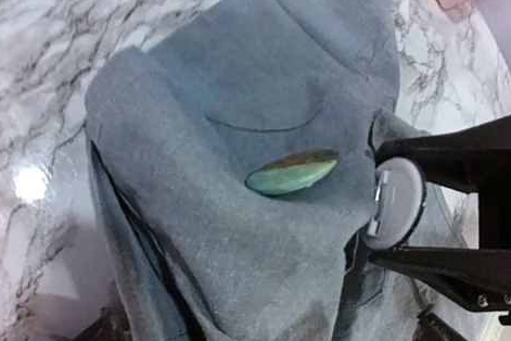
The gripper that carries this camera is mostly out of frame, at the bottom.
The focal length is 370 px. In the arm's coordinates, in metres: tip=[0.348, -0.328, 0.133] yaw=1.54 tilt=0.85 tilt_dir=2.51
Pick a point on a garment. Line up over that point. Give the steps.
Garment: at (260, 308)
Spot straight below the gripper: (215, 316)
Offset right in the picture ≈ 0.016 m
Offset up in the picture ≈ 0.002 m
Picture right, in the arm's axes = (cos(yaw), sin(yaw)) = (cos(1.54), sin(1.54)) = (0.031, 1.000)
Picture up, in the arm's axes = (-sin(yaw), cos(yaw)) = (-1.000, 0.031)
Move = offset right × picture right + offset up × picture up = 0.016 × (0.031, 1.000) + 0.002 × (-1.000, 0.031) = (-0.002, 0.016) m
New position = tip + move = (0.348, -0.328) + (-0.002, 0.016) = (0.346, -0.312) m
Length of the move = √((-0.002)² + 0.016²) = 0.016 m
Lined up already (within 0.02 m)? 0.016 < 0.02, so yes
